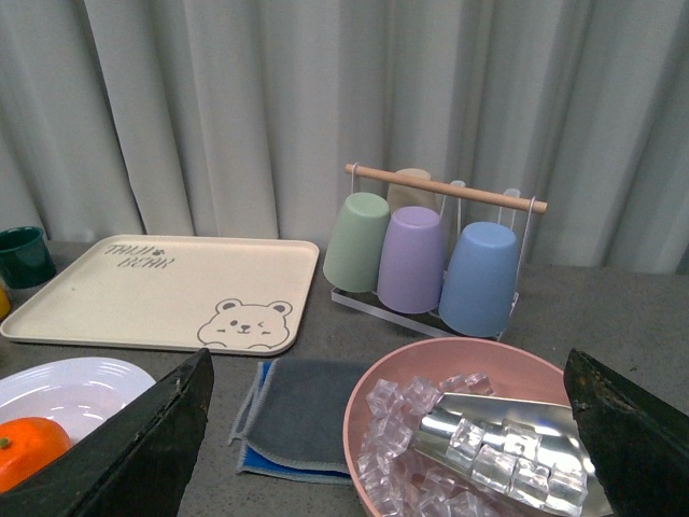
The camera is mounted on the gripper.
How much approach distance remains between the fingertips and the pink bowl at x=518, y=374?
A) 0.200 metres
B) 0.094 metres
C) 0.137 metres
A
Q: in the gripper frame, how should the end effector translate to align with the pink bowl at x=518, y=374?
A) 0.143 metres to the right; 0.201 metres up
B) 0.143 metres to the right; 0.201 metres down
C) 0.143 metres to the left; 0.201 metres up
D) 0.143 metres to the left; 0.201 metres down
B
